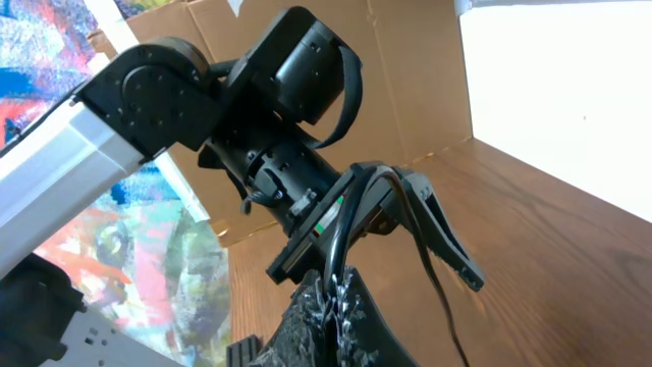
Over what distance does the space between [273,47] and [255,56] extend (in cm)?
1.3

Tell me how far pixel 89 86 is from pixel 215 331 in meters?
1.09

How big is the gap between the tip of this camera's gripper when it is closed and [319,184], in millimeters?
128

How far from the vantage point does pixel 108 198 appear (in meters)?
0.82

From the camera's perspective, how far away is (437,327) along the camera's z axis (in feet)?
1.81

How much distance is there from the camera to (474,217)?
0.73 metres

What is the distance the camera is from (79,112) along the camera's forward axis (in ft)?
0.62

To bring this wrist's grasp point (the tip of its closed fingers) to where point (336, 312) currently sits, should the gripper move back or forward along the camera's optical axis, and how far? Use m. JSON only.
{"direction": "back", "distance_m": 0.020}

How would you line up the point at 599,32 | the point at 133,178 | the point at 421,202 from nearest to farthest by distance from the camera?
the point at 421,202 < the point at 599,32 < the point at 133,178

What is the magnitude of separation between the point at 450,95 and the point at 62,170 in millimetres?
918

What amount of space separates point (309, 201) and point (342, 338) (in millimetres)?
149

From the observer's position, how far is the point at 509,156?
0.86m

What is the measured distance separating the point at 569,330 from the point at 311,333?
583 mm

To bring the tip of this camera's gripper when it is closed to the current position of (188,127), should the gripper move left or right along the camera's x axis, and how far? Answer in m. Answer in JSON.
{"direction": "left", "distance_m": 0.082}

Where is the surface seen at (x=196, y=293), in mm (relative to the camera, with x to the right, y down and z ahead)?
(-391, 343, 1014)

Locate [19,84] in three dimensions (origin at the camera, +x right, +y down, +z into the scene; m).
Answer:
(-0.628, -0.202, 0.679)

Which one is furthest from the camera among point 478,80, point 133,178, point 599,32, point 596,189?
point 478,80

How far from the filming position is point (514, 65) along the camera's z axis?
735mm

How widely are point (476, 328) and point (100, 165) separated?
56.0cm

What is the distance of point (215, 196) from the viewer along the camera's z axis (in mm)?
887

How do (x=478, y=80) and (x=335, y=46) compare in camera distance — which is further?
(x=478, y=80)

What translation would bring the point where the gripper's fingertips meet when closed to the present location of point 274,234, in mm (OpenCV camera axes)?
(-135, 114, 830)

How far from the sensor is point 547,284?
54.8cm

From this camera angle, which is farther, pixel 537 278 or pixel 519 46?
pixel 519 46

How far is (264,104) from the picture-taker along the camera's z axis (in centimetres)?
23.7

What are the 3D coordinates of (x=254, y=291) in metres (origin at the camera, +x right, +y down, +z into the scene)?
(-0.160, 0.254, 0.768)

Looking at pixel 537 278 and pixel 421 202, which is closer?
pixel 421 202
